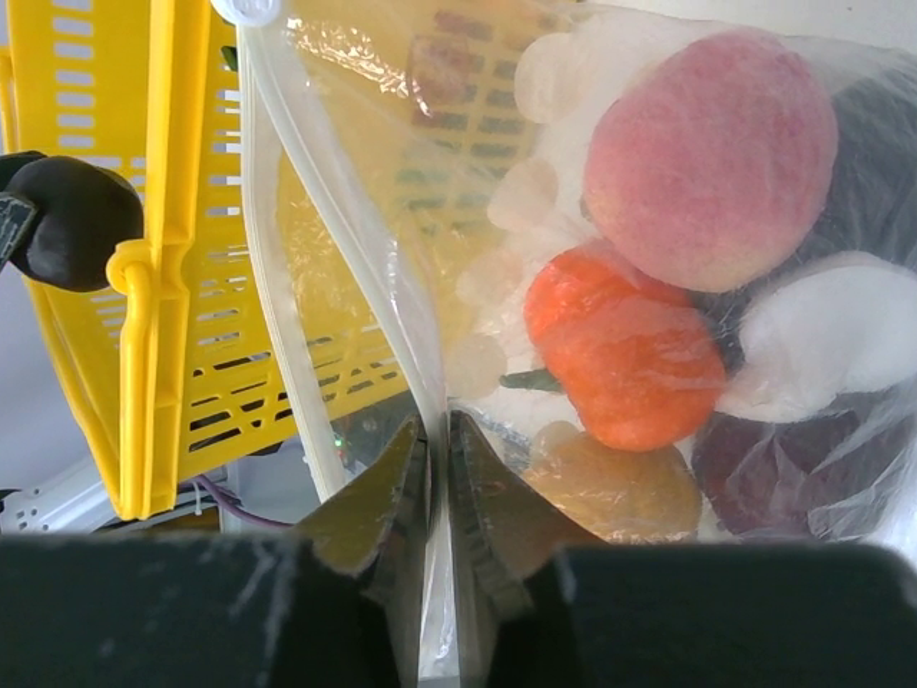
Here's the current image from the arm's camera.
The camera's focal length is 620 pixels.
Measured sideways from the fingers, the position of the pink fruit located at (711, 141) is 8.2 cm right.
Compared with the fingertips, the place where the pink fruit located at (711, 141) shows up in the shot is higher.
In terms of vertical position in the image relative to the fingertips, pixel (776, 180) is further up.
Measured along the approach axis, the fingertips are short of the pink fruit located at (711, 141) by 8.0 cm.
